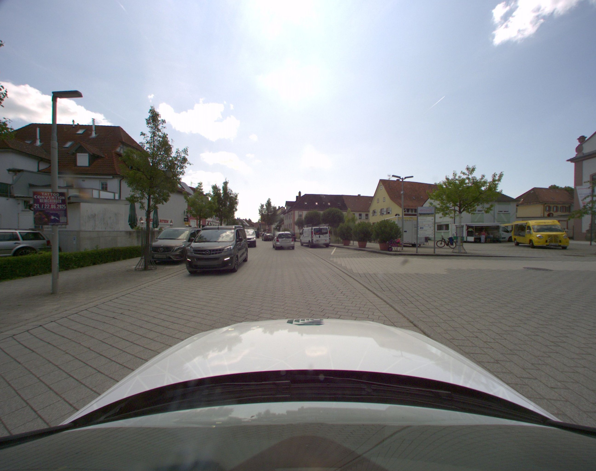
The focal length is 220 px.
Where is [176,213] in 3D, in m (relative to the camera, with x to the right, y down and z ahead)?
(-18.49, -3.01, 32.83)

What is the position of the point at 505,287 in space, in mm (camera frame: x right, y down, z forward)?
(5467, 1422, 5995)

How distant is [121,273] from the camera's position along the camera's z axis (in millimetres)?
8869

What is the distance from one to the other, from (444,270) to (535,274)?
107 inches

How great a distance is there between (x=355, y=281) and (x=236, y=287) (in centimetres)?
363

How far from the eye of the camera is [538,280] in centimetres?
676

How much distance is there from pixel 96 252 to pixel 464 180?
67.1 feet

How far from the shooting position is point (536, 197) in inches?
2400

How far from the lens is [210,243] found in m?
9.26

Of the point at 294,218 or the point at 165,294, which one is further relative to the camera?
the point at 294,218

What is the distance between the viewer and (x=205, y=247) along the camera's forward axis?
8.89 meters

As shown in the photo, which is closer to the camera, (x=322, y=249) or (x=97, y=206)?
(x=97, y=206)

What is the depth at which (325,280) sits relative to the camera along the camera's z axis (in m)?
7.32

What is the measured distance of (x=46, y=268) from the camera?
836cm

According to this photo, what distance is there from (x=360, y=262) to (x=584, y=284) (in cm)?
697

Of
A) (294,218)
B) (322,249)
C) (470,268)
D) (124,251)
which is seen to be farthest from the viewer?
(294,218)

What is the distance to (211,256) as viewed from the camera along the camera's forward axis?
8767mm

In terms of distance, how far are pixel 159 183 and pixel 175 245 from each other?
298 centimetres

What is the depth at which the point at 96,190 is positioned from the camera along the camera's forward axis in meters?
23.4

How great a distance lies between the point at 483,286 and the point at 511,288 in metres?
0.62

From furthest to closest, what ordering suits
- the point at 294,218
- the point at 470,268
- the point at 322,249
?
the point at 294,218 → the point at 322,249 → the point at 470,268

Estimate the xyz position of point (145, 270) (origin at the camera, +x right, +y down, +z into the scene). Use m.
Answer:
(-6.71, 1.53, 9.57)

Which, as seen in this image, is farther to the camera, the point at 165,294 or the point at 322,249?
the point at 322,249
